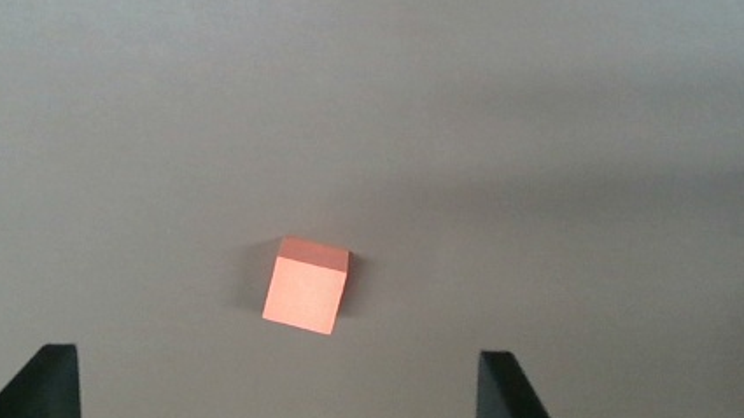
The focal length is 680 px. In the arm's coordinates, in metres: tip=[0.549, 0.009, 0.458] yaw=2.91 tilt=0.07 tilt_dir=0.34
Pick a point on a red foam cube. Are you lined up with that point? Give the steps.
Red foam cube: pixel (310, 270)
Going straight down, the gripper lands at: (341, 134)
Gap right in the image ≈ -0.026 m
Gap up in the image ≈ -0.111 m
Image right, in the arm's axes = (cos(yaw), sin(yaw)) = (cos(2.91), sin(2.91)) = (-0.973, 0.230)
Image up, in the arm's axes = (-sin(yaw), cos(yaw)) = (-0.230, -0.973)
Move = gap right × image right + gap up × image up = -0.026 × (-0.973, 0.230) + (-0.111) × (-0.230, -0.973) = (0.051, 0.102) m
New position = tip + move = (0.549, 0.009) + (0.051, 0.102) = (0.600, 0.111) m
Length of the move = √(0.051² + 0.102²) = 0.114 m
Lined up (within 0.02 m)? 0.114 ≥ 0.02, so no
